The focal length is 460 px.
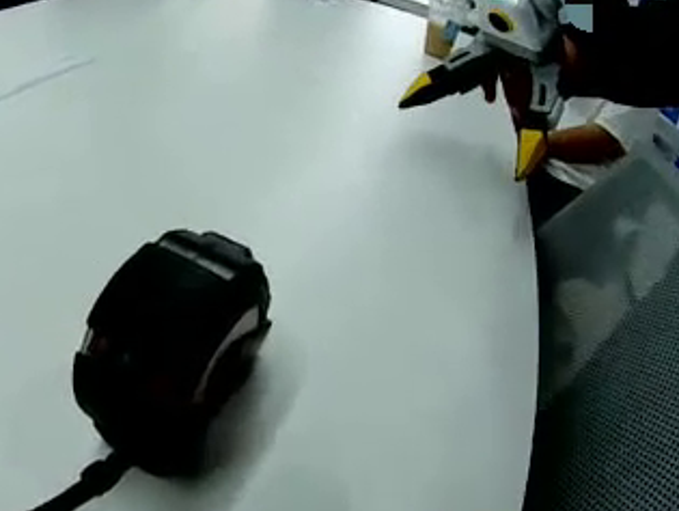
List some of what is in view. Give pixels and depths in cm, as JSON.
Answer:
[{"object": "tape", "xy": [171, 346], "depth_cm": 12.9}]

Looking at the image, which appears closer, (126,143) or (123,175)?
(123,175)

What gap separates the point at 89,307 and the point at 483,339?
0.252 metres

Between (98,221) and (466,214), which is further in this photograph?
(466,214)

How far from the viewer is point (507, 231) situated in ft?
1.399

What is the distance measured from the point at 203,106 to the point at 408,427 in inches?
15.49

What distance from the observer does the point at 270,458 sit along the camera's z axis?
0.193m

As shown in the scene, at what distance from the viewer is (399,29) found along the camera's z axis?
1.292 metres

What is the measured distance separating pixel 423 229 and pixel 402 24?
49.67 inches

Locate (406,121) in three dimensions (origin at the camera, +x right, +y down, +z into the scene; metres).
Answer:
(0.095, -0.174, 0.584)

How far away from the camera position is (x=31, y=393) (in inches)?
6.87

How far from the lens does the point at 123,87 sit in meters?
0.479

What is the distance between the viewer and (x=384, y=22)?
4.358 ft

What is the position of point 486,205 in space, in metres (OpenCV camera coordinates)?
(0.154, -0.053, 0.455)

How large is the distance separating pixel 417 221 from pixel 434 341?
133mm

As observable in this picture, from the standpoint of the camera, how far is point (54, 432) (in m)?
0.164

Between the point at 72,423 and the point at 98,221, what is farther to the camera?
the point at 98,221

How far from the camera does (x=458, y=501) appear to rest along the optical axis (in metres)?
0.205
